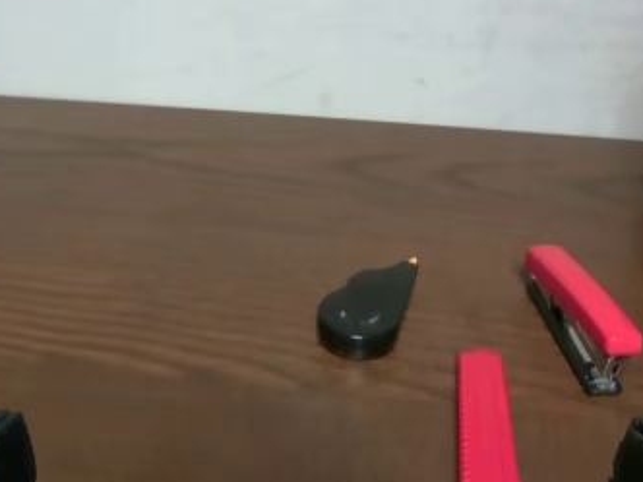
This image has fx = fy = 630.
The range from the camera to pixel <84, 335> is 35.0 centimeters.
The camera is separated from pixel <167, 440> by 29.4 centimeters.
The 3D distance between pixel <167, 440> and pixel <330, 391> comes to 8.3 centimeters.
